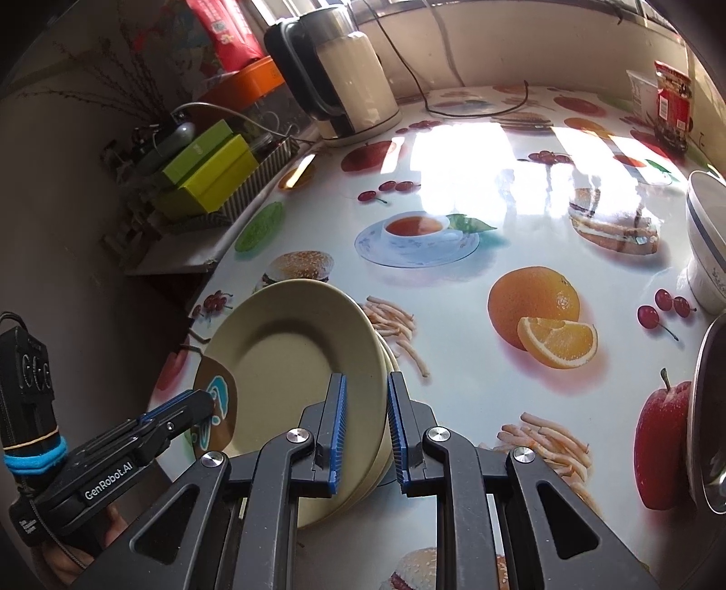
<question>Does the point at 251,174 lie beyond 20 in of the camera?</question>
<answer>No.</answer>
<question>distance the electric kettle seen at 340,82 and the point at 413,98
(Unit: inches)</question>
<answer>Approx. 8.7 in.</answer>
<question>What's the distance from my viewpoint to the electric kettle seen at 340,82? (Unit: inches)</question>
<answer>Approx. 11.9 in.</answer>
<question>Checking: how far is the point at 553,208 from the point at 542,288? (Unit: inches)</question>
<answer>Approx. 3.4 in.</answer>
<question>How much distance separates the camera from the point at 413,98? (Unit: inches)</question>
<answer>Approx. 17.4 in.</answer>
